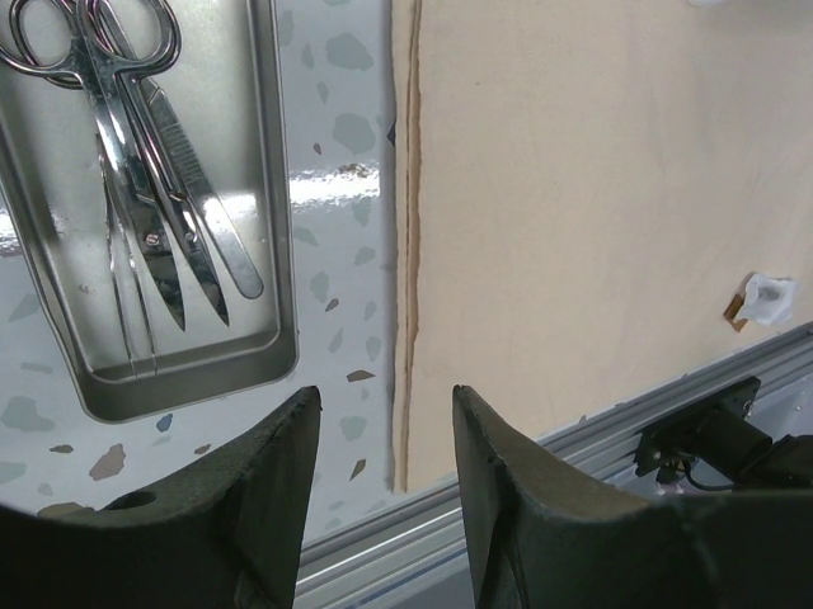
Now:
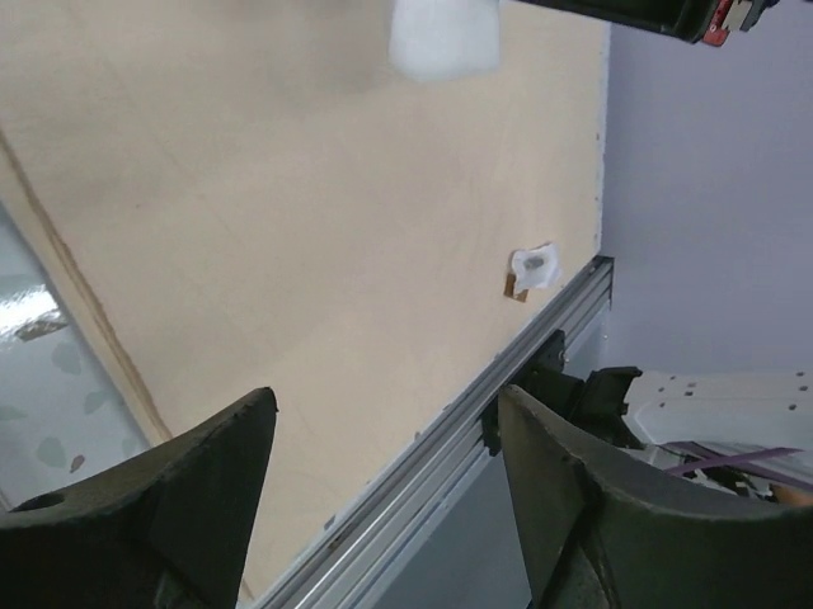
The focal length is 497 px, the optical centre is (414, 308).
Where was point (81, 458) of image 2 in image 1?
[340, 300]
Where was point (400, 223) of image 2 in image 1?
[667, 196]
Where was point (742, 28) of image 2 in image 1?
out of view
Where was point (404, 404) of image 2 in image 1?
[589, 381]
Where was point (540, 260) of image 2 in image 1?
[775, 294]
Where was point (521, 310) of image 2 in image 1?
[731, 338]
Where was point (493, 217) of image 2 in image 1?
[752, 227]
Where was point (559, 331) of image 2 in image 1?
[755, 379]
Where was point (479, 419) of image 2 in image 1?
[639, 433]
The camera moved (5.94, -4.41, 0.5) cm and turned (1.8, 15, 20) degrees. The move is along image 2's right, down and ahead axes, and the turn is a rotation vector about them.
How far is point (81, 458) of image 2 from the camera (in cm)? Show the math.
Same point in image 1: (340, 300)
Lens distortion: small
With the camera's turn undone = (340, 300) rotated by (-1.8, -15, -20) degrees = (206, 367)
Parallax in x = 206 - 81 = 125 px
Pixels from centre = 206 - 414 = -208 px
Depth = (focal length * move right - pixels from centre * move ahead) / parallax = (497 * 5.94 - (-208) * 0.5) / 125 = (2952.18 - (-104)) / 125 = 3056.18 / 125 = 24.4 cm
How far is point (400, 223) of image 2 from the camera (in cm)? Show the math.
Same point in image 1: (667, 196)
Lens distortion: small
With the camera's turn undone = (667, 196) rotated by (-1.8, -15, -20) degrees = (476, 169)
Parallax in x = 476 - 400 = 76 px
Pixels from centre = 476 - 414 = 62 px
Depth = (focal length * move right - pixels from centre * move ahead) / parallax = (497 * 5.94 - 62 * 0.5) / 76 = (2952.18 - 31) / 76 = 2921.18 / 76 = 38.4 cm
